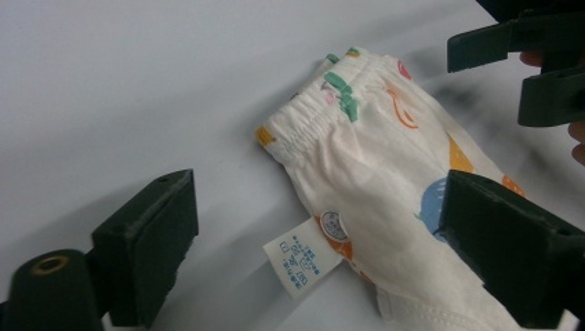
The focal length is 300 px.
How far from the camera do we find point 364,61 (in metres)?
0.15

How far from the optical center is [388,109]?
141 mm

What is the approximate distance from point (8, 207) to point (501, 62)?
0.39 meters

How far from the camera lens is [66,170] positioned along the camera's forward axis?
0.354 ft

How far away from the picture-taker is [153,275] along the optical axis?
0.07 metres

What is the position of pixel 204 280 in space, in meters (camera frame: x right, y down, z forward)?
(-0.032, 0.042, 0.108)

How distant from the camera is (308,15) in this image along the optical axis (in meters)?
0.21

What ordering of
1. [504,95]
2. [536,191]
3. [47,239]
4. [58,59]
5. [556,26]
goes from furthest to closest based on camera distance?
[504,95], [536,191], [556,26], [58,59], [47,239]

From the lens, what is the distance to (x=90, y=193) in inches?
4.23

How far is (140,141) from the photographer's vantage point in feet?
0.41

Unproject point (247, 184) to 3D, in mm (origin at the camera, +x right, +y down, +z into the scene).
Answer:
(-20, 8, 133)

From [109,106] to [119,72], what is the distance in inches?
0.78

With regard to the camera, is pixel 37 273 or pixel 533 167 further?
pixel 533 167

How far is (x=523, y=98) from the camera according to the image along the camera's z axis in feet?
0.45

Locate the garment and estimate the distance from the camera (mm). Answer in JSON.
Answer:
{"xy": [373, 159], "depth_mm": 127}

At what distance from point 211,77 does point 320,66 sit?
6.8cm

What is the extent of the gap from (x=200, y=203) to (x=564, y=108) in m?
0.16

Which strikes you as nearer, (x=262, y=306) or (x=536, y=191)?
(x=262, y=306)
